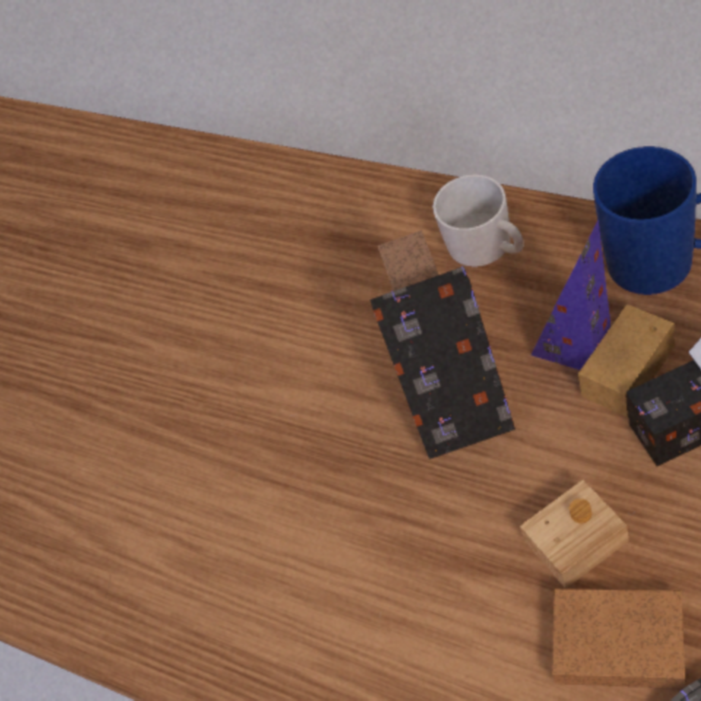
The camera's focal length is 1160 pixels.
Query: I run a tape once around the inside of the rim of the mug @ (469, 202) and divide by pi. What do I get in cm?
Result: 7.1
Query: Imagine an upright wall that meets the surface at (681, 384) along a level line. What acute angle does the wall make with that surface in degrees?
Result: 90
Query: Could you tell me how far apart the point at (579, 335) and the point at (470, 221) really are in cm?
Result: 23.8
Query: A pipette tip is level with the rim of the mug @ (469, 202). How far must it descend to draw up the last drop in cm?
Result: 5.7
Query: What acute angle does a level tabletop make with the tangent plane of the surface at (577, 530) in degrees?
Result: 1
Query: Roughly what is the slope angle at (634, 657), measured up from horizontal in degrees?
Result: 0
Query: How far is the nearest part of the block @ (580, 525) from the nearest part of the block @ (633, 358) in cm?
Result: 9.0
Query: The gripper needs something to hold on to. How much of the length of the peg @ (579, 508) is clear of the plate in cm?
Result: 1.1
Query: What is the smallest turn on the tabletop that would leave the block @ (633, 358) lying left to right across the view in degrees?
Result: 53
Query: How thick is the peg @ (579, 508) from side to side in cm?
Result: 1.9
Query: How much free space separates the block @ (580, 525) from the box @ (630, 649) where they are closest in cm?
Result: 1.1
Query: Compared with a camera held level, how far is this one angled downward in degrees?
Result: 53
